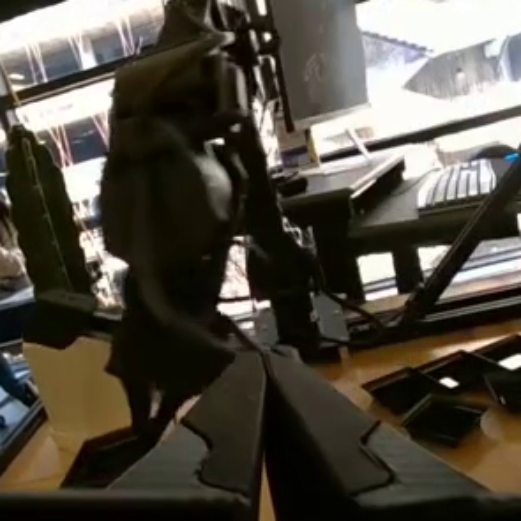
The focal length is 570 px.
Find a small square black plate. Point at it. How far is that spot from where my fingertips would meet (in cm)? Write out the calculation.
Where the fingertips would meet: pixel (265, 378), depth ~ 11.0 cm
Small square black plate: pixel (444, 419), depth ~ 52.6 cm
Ahead = object depth - fingertip depth = 52.6 - 11.0 = 41.6 cm
Right of the fingertips ~ 20.4 cm
Down from the fingertips ~ 11.2 cm
Straight-line distance = sqrt(ahead**2 + right**2 + down**2) = sqrt(41.6**2 + 20.4**2 + 11.2**2) = 47.7 cm
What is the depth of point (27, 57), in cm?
329.7
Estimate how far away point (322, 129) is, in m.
1.30
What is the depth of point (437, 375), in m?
0.61
